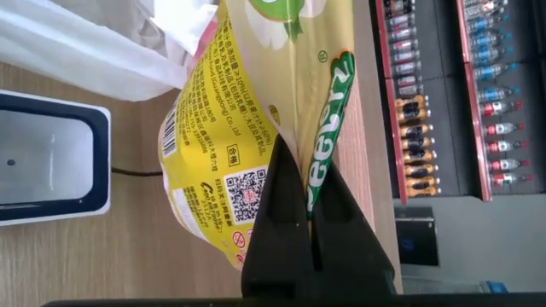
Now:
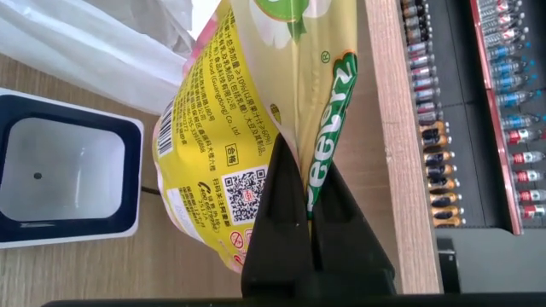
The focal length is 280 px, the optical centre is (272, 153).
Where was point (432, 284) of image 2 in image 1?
hidden
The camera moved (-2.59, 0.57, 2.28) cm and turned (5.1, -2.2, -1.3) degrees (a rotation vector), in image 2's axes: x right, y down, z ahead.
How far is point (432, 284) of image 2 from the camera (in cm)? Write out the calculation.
Same point in image 1: hidden, so can't triangulate
Estimated depth ~ 19.9 cm
